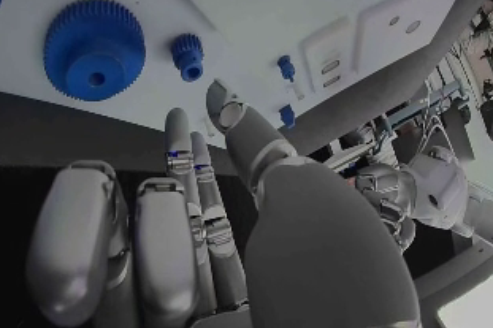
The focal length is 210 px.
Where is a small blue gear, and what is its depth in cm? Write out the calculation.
Location: (186, 49)
Endpoints: (179, 37), (199, 77)
Size in pixels = √((199 − 179)² + (77 − 37)²) = 45 px
Physical size ≈ 2.5 cm
Depth = focal length × physical size / size in pixels = 210 × 2.5 / 45 = 11.7 cm
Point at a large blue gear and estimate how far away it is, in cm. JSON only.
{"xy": [92, 46], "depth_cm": 7.7}
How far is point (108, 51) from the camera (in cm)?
8.4
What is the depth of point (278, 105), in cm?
28.2
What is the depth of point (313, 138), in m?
0.546
